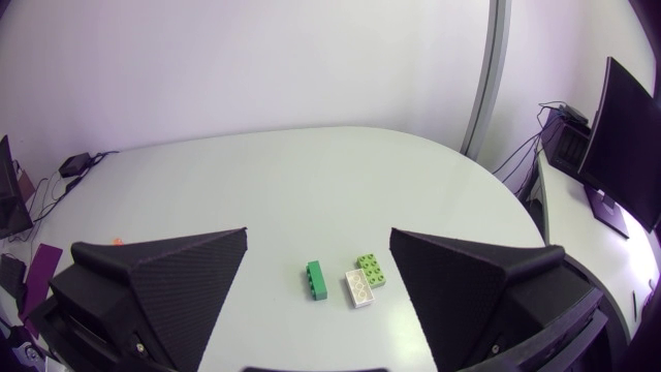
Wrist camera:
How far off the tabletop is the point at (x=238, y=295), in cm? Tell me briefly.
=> Its height is 0.0 cm.
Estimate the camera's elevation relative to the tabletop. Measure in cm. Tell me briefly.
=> It's 38.8 cm up.
